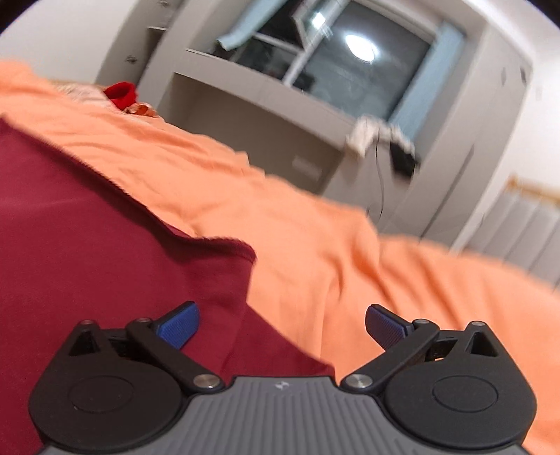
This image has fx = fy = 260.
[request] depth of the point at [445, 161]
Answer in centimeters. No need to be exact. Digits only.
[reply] 146
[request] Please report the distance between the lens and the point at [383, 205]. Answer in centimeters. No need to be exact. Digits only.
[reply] 160
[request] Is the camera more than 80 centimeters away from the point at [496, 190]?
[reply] yep
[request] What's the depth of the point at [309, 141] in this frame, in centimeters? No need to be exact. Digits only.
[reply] 202
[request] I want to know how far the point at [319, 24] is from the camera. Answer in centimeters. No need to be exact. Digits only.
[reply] 171
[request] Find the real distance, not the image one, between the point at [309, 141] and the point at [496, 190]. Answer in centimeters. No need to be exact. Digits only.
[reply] 152
